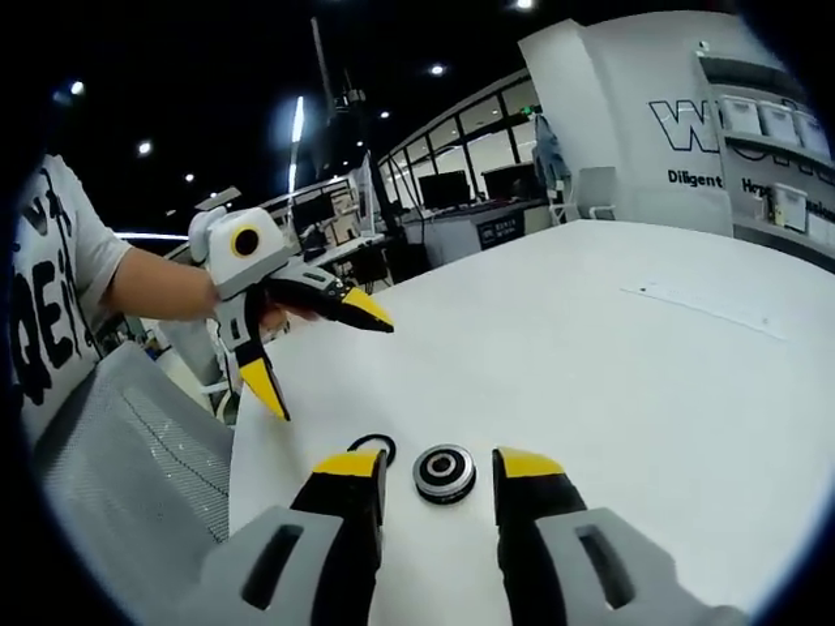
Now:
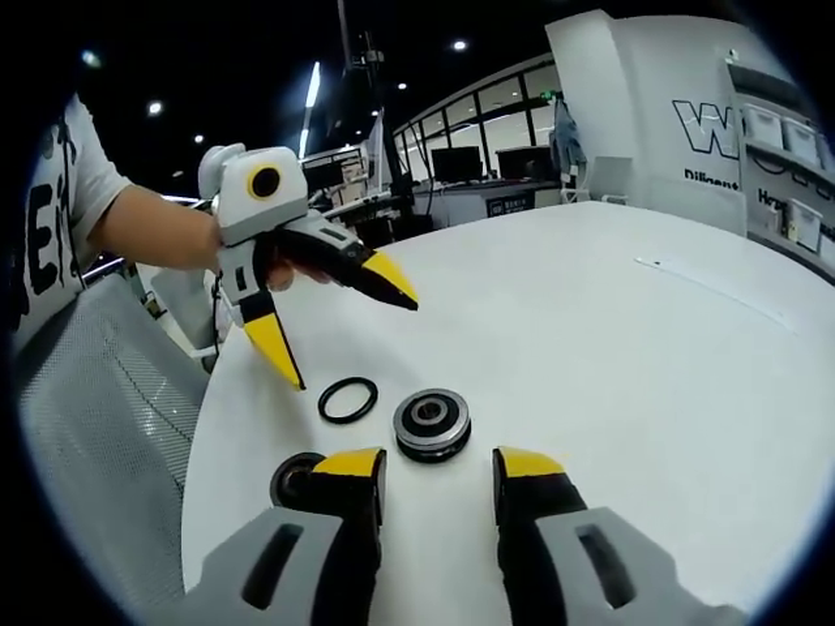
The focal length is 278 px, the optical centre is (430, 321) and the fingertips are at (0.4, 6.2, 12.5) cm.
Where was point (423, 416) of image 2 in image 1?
[437, 469]
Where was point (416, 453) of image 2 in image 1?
[432, 497]
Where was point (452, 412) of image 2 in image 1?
[459, 464]
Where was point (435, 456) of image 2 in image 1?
[447, 499]
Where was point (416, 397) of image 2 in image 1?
[431, 452]
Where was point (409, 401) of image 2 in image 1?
[424, 455]
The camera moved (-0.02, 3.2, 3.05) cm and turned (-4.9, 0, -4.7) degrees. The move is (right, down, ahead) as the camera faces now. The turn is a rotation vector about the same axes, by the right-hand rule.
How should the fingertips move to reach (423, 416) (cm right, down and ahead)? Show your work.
In image 1: (437, 469)
Lens distortion: too large to triangulate
Depth by eye ~ 14.4 cm
Right of the camera ~ -0.4 cm
Down from the camera ~ 5.1 cm
From the fingertips = (right, down, depth) - fingertips = (-0.4, 5.1, 14.4) - (0.4, 6.2, 12.5) = (-0.8, -1.1, 1.9) cm
Between the fingers? no
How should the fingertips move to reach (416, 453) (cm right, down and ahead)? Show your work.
In image 1: (432, 497)
Lens distortion: too large to triangulate
Depth by eye ~ 13.3 cm
Right of the camera ~ -0.7 cm
Down from the camera ~ 6.8 cm
From the fingertips = (right, down, depth) - fingertips = (-0.7, 6.8, 13.3) - (0.4, 6.2, 12.5) = (-1.1, 0.6, 0.8) cm
Between the fingers? maybe
